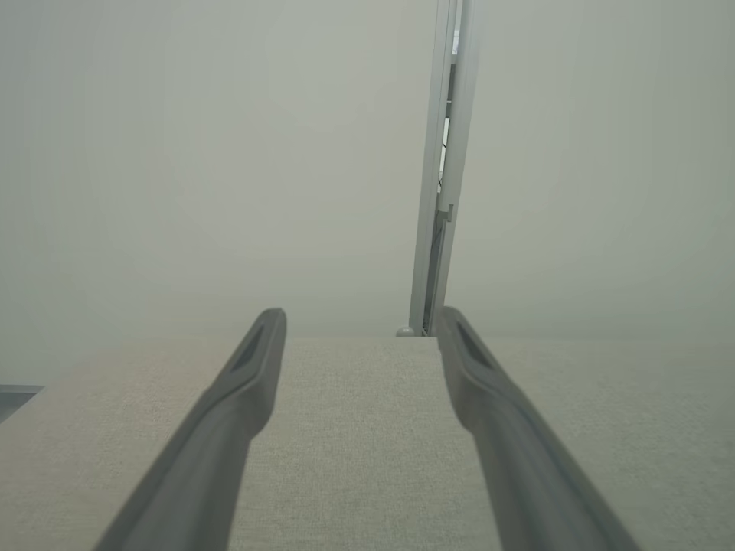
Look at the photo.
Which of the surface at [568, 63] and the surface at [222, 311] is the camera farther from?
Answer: The surface at [222, 311]
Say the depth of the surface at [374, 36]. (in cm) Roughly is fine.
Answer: 57 cm
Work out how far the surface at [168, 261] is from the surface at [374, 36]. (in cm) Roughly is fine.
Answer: 53 cm
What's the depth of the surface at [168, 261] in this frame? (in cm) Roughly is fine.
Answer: 70 cm
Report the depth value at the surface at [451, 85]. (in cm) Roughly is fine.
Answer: 62 cm
